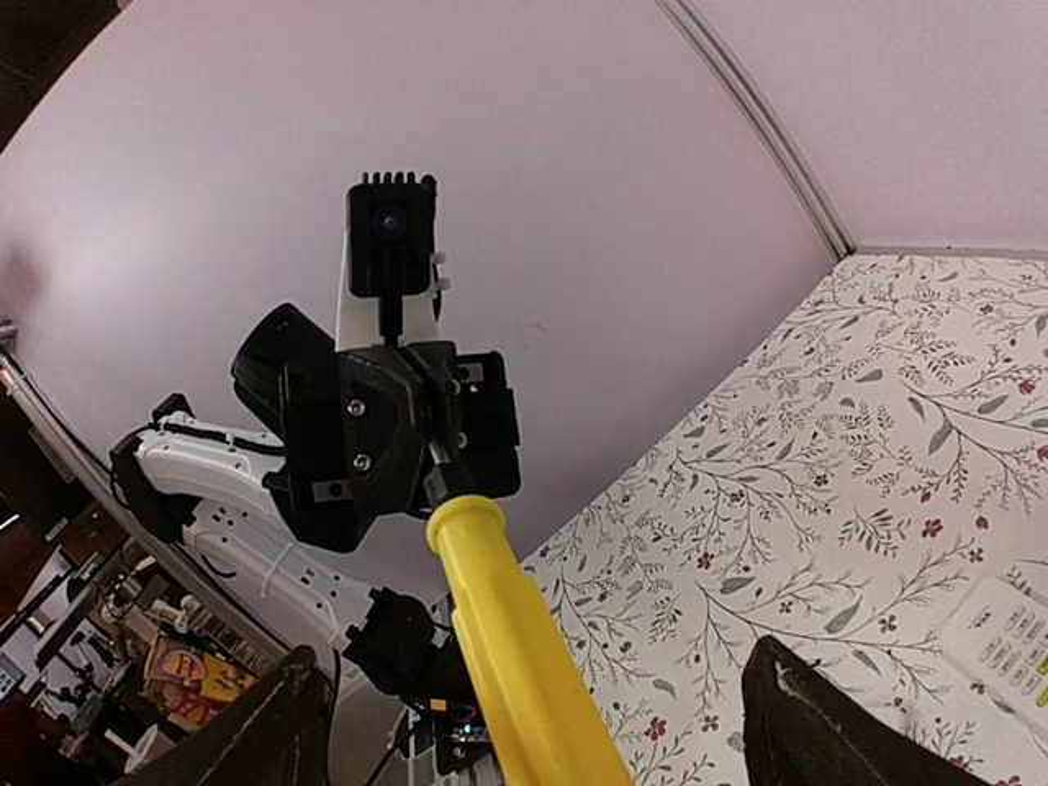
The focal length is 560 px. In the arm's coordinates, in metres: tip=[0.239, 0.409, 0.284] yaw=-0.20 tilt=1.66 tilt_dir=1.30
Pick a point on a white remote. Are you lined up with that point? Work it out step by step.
White remote: pixel (980, 639)
Spot straight below the gripper: (534, 676)
Gap right in the picture ≈ 0.117 m
Gap up in the picture ≈ 0.098 m
Picture right, in the arm's axes = (cos(yaw), sin(yaw)) = (cos(-0.20), sin(-0.20)) = (0.980, -0.199)
Picture up, in the arm's axes = (-sin(yaw), cos(yaw)) = (0.199, 0.980)
Move = gap right × picture right + gap up × picture up = 0.117 × (0.980, -0.199) + 0.098 × (0.199, 0.980) = (0.134, 0.073) m
New position = tip + move = (0.239, 0.409) + (0.134, 0.073) = (0.373, 0.482) m
Distance to move = √(0.134² + 0.073²) = 0.153 m
Lined up (within 0.02 m)? 0.153 ≥ 0.02, so no
